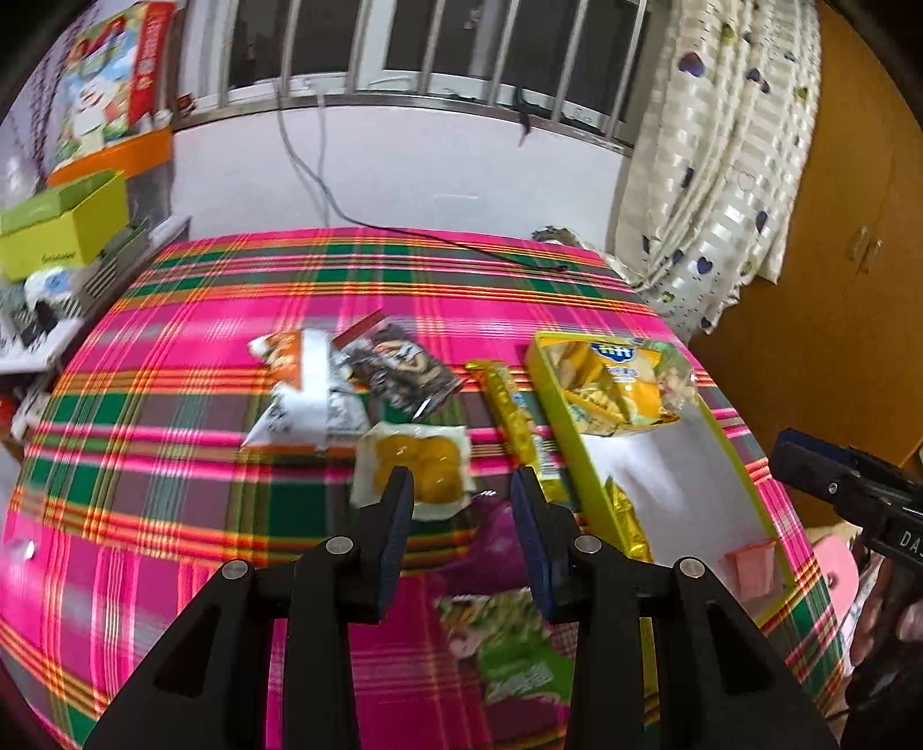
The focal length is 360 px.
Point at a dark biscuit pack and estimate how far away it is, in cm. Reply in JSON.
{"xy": [401, 370], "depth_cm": 23.9}
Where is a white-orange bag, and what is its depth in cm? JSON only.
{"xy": [303, 393], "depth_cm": 19.8}
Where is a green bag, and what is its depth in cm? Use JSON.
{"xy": [508, 647], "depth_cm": 11.8}
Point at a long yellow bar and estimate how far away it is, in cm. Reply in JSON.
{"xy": [514, 422], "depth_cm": 23.8}
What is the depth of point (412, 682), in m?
0.13
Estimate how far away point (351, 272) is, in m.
0.39
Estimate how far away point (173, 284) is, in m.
0.33
